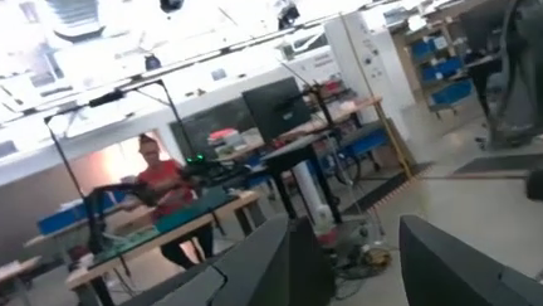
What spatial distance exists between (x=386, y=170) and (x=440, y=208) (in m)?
1.753

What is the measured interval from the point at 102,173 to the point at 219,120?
136.7cm

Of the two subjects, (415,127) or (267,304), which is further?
(415,127)

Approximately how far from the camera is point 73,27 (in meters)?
4.119

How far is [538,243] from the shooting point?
7.247ft

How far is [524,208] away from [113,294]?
3036 mm

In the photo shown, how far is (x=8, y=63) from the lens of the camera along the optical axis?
169.36 inches

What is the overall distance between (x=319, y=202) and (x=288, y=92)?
108.3 centimetres

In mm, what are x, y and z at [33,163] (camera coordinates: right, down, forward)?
(-2701, 117, 4885)

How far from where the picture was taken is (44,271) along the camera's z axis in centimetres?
487.0

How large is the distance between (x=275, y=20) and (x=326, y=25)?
2.235 feet

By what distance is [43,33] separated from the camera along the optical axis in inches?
159.62

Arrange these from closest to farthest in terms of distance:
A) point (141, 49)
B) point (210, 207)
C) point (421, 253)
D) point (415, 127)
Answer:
point (421, 253), point (210, 207), point (141, 49), point (415, 127)

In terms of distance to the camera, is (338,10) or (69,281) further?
(338,10)

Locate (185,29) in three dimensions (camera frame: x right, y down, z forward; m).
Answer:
(-1.026, -1.489, 5.060)

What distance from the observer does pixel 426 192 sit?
385.8cm

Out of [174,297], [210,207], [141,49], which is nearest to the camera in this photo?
[174,297]

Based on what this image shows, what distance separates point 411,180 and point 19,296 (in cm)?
455.0

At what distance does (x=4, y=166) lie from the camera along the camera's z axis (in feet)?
15.866

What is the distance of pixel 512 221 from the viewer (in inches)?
102.61

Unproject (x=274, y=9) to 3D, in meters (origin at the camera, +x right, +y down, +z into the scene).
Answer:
(0.053, -1.841, 5.279)

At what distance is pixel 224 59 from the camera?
5218mm

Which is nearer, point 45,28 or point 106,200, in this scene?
point 106,200
